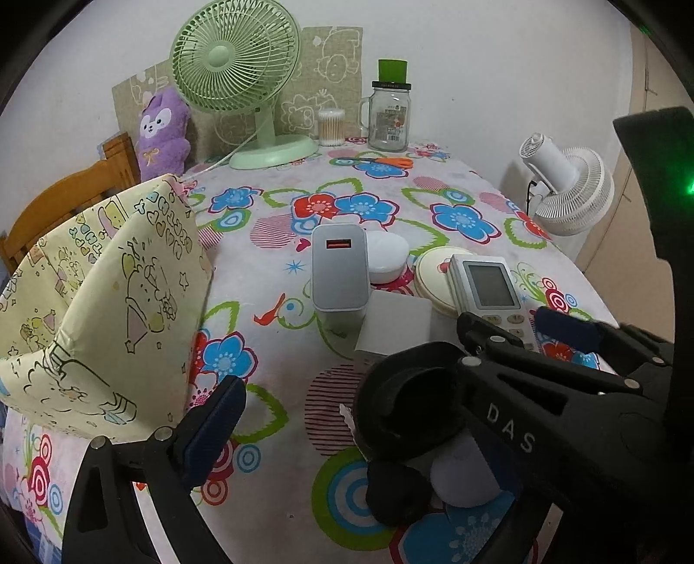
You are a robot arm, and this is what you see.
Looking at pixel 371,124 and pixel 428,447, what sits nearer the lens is pixel 428,447.
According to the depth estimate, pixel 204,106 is twenty-nine centimetres from the camera.
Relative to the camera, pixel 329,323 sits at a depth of seventeen centimetres.
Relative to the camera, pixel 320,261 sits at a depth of thirteen centimetres.
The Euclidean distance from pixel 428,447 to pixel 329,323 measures nine centimetres.
